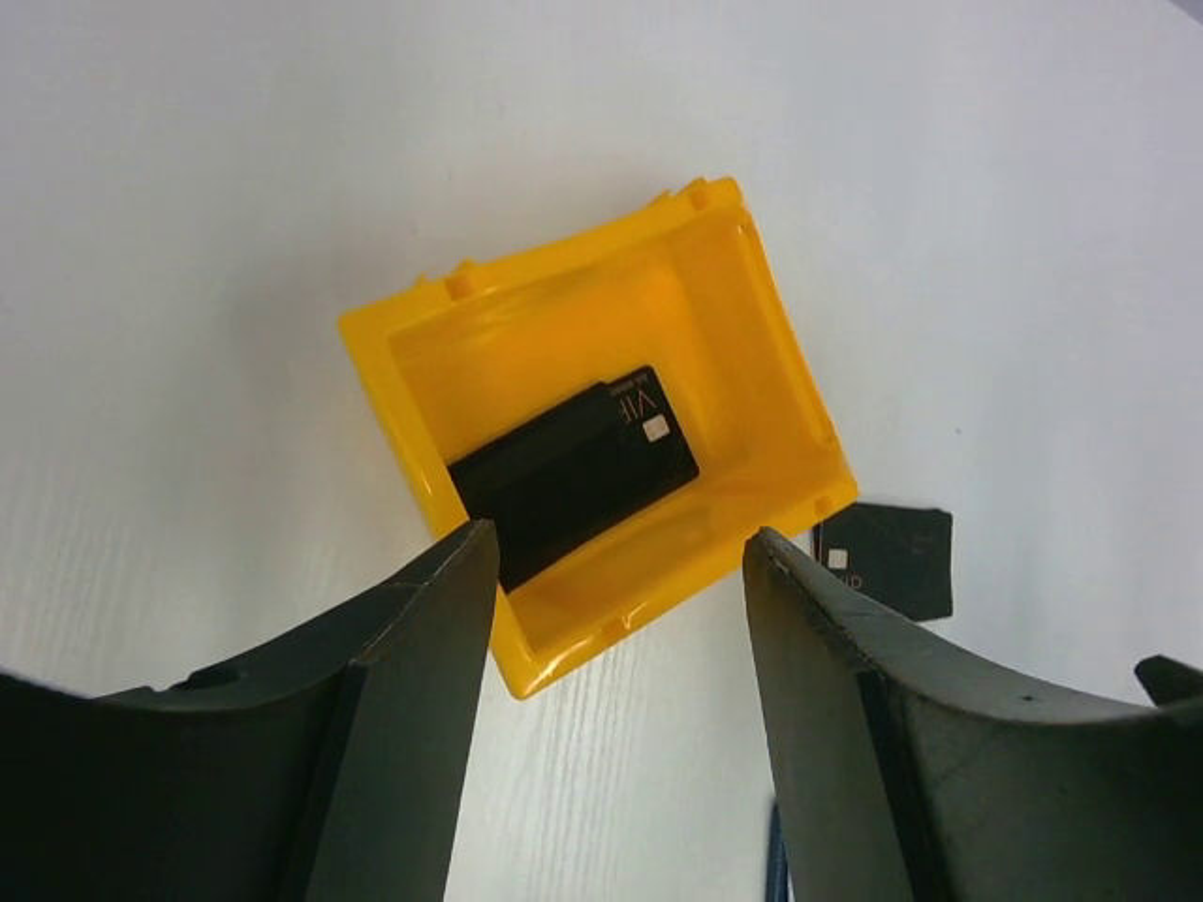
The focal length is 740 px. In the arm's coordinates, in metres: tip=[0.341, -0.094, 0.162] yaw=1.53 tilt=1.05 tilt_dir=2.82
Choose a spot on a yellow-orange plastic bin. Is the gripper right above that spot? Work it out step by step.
Yellow-orange plastic bin: pixel (465, 356)
Spot straight below the gripper: (448, 538)
Gap right in the picture ≈ 0.004 m
Gap up in the picture ≈ 0.072 m
Picture right, in the arm's axes = (cos(yaw), sin(yaw)) = (cos(1.53), sin(1.53)) = (0.041, 0.999)
Picture up, in the arm's axes = (-sin(yaw), cos(yaw)) = (-0.999, 0.041)
Move = gap right × picture right + gap up × picture up = 0.004 × (0.041, 0.999) + 0.072 × (-0.999, 0.041) = (-0.072, 0.007) m
New position = tip + move = (0.341, -0.094) + (-0.072, 0.007) = (0.269, -0.087) m
Distance to move = √((-0.072)² + 0.007²) = 0.072 m
Lined up (within 0.02 m)? 0.072 ≥ 0.02, so no
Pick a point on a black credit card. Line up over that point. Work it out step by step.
Black credit card: pixel (608, 451)
Spot straight below the gripper: (448, 538)
Gap right in the picture ≈ 0.065 m
Gap up in the picture ≈ 0.036 m
Picture right, in the arm's axes = (cos(yaw), sin(yaw)) = (cos(1.53), sin(1.53)) = (0.041, 0.999)
Picture up, in the arm's axes = (-sin(yaw), cos(yaw)) = (-0.999, 0.041)
Move = gap right × picture right + gap up × picture up = 0.065 × (0.041, 0.999) + 0.036 × (-0.999, 0.041) = (-0.033, 0.066) m
New position = tip + move = (0.341, -0.094) + (-0.033, 0.066) = (0.308, -0.028) m
Distance to move = √((-0.033)² + 0.066²) = 0.074 m
Lined up before the move (within 0.02 m)? 0.074 ≥ 0.02, so no
